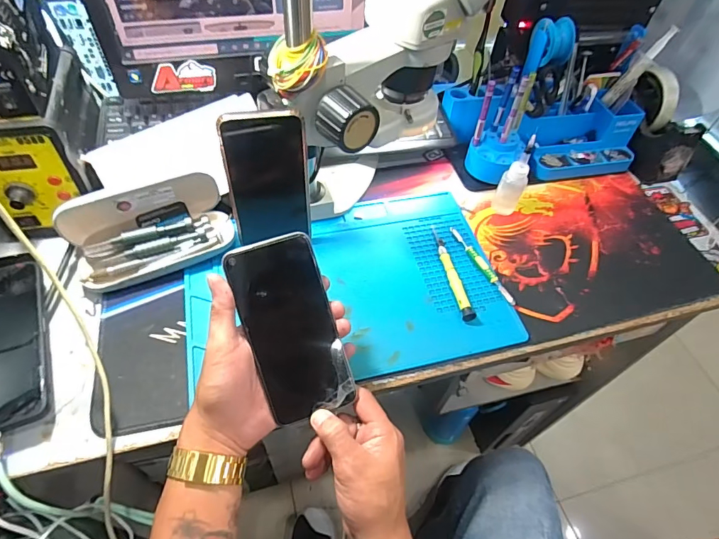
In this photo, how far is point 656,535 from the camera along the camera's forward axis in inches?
39.42

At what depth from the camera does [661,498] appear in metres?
1.01

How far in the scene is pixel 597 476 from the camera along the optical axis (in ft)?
3.48

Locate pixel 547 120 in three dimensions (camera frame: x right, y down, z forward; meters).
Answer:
(0.259, -0.205, 0.604)

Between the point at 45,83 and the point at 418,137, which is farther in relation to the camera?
the point at 418,137

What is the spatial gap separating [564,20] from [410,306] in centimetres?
40.8

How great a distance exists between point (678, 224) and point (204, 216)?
0.60 meters

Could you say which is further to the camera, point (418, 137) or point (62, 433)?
point (418, 137)

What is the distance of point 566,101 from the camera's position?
23.82 inches

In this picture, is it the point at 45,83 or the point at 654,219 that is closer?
the point at 45,83

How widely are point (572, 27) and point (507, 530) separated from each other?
607 mm

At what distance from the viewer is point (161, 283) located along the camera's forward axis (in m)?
0.47

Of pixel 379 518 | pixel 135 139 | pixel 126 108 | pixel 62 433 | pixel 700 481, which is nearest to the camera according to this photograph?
pixel 379 518

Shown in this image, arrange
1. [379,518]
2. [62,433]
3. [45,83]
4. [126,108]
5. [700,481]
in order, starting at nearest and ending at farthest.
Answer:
1. [379,518]
2. [62,433]
3. [45,83]
4. [126,108]
5. [700,481]

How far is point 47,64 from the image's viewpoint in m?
0.44

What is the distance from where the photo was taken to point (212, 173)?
1.574 ft

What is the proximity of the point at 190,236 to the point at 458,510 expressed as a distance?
1.554 ft

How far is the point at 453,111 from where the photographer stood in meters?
0.61

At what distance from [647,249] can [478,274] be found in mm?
227

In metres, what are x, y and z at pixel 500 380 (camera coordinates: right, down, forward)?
(0.240, 0.190, 0.739)

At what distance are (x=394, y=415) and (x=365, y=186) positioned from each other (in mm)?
727

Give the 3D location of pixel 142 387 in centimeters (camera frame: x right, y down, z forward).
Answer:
(-19.9, 10.9, 40.1)

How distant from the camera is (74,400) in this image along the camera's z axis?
391mm
